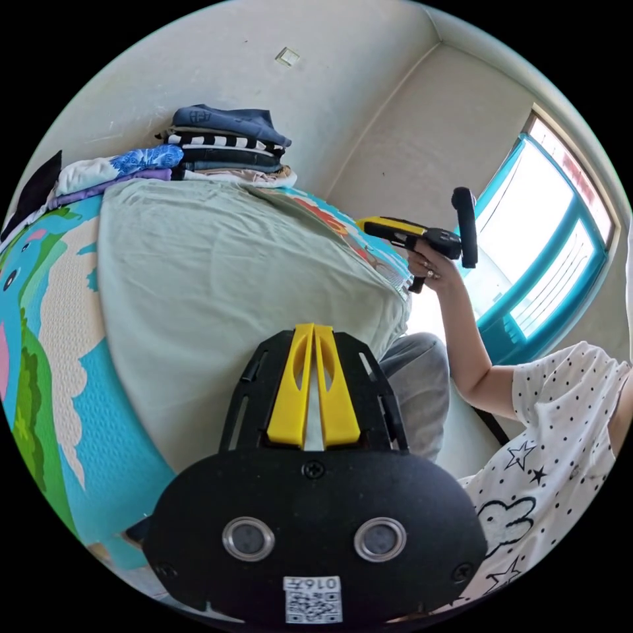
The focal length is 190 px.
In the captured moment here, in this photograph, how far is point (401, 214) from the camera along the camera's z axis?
5.681 ft

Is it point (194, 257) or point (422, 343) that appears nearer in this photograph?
point (194, 257)

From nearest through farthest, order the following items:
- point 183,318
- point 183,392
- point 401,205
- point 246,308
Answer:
point 183,392 < point 183,318 < point 246,308 < point 401,205

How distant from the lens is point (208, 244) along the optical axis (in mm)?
255

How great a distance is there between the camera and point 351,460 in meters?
0.047

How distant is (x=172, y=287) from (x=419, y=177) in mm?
2319

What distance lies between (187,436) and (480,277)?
270.5 centimetres

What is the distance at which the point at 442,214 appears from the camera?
150.3cm

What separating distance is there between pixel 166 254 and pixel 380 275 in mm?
486

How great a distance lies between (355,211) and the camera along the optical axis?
1972 millimetres

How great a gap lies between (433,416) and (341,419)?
50.3cm

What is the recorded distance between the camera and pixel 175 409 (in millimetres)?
111

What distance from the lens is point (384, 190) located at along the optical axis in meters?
1.707

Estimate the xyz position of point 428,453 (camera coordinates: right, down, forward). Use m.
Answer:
(0.287, 0.352, 0.371)

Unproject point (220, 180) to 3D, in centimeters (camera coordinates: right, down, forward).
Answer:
(-41.3, -58.4, 56.7)

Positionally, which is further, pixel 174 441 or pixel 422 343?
pixel 422 343

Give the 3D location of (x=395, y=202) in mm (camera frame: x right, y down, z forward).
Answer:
(828, -1317, 1711)

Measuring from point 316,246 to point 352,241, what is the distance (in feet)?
0.859

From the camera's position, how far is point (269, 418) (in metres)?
0.067

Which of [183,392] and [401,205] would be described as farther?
[401,205]

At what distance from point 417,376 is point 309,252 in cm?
41.5

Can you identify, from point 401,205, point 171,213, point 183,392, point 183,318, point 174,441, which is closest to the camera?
point 174,441

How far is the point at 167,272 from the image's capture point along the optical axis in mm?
189
